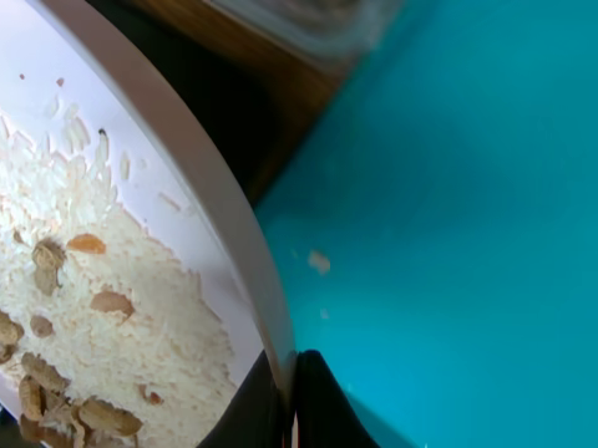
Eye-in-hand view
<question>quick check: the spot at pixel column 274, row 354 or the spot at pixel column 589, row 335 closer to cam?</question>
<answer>The spot at pixel column 274, row 354</answer>
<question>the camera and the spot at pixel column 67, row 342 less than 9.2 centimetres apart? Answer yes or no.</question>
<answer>No</answer>
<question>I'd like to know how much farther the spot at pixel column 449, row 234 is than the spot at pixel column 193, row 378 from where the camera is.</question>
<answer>13 centimetres</answer>
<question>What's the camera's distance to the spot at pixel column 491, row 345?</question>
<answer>26 centimetres</answer>
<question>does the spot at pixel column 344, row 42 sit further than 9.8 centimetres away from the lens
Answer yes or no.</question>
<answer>Yes</answer>
